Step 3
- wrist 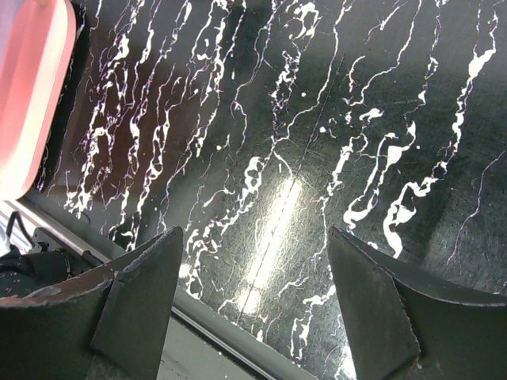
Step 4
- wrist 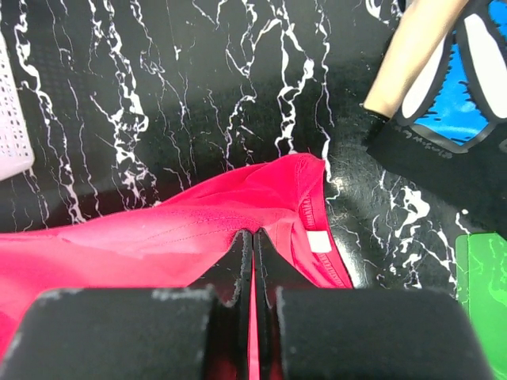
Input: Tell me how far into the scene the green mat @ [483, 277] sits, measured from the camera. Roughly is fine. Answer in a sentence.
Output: The camera is separated from the green mat @ [483, 277] by 341 millimeters.
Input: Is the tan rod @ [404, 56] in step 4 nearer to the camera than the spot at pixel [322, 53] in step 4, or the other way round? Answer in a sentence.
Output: Looking at the spot at pixel [322, 53] in step 4 and the tan rod @ [404, 56] in step 4, what sits nearer the lens is the tan rod @ [404, 56] in step 4.
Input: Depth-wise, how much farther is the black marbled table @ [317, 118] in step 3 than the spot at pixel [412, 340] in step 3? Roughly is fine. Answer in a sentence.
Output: The additional distance from the camera to the black marbled table @ [317, 118] in step 3, beyond the spot at pixel [412, 340] in step 3, is 280 millimeters.
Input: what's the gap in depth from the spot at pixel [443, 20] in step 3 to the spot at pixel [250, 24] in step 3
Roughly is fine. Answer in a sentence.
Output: Seen from the camera, the spot at pixel [250, 24] in step 3 lies further off than the spot at pixel [443, 20] in step 3 by about 95 millimeters.
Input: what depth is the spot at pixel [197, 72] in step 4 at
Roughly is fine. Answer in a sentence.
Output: The z-distance from the camera to the spot at pixel [197, 72] in step 4 is 371 millimeters.
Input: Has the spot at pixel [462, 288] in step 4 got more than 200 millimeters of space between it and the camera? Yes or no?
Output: yes
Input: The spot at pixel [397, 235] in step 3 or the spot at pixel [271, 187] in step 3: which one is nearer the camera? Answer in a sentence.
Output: In the comparison between the spot at pixel [397, 235] in step 3 and the spot at pixel [271, 187] in step 3, the closer to the camera is the spot at pixel [397, 235] in step 3.
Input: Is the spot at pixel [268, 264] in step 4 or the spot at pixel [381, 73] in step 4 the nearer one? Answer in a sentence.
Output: Comparing the spot at pixel [268, 264] in step 4 and the spot at pixel [381, 73] in step 4, the smaller distance from the camera belongs to the spot at pixel [268, 264] in step 4.
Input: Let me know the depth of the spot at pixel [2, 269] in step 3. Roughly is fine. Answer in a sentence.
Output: Looking through the camera, the spot at pixel [2, 269] in step 3 is about 407 millimeters away.
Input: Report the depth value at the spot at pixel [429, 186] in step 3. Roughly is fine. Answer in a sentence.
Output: The distance between the lens and the spot at pixel [429, 186] in step 3 is 298 millimeters.
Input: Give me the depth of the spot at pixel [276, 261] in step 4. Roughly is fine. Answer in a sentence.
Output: The spot at pixel [276, 261] in step 4 has a depth from the camera of 100 millimeters.
